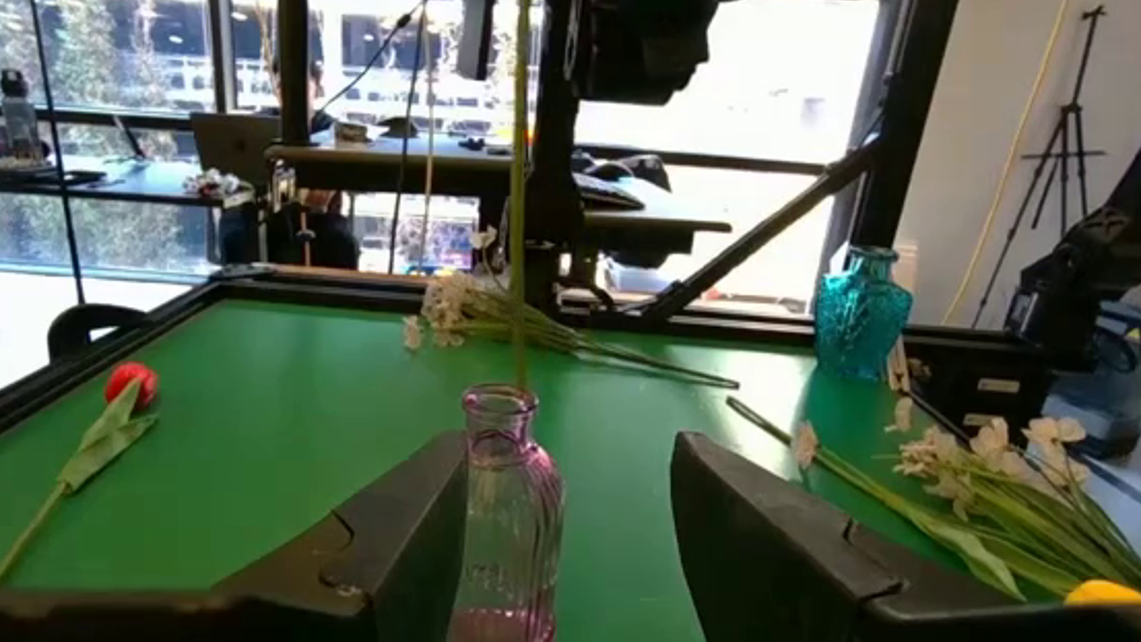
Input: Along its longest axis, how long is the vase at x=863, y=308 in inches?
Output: 5.1
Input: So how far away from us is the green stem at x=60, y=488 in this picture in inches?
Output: 15.5
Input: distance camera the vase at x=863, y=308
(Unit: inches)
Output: 26.4
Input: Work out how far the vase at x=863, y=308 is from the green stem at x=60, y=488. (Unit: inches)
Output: 27.2
